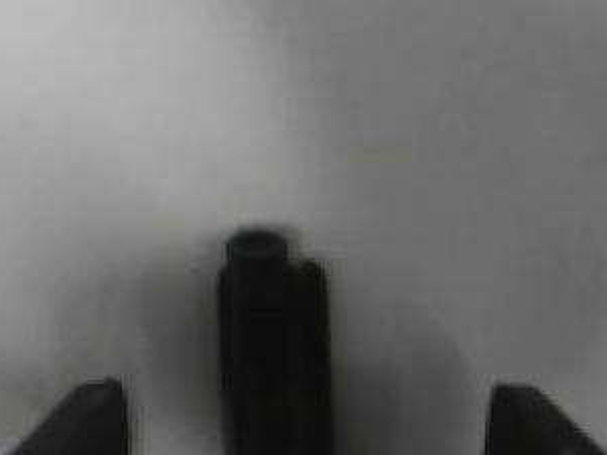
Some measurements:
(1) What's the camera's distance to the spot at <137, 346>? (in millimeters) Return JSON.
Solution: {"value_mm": 128}
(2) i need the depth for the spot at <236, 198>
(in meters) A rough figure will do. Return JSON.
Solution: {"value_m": 0.12}
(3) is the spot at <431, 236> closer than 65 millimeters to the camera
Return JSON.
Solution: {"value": false}
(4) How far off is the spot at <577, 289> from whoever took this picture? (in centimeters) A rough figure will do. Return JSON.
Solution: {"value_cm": 13}
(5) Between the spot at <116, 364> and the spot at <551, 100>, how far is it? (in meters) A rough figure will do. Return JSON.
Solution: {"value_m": 0.06}
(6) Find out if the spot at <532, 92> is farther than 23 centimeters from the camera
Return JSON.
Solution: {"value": false}
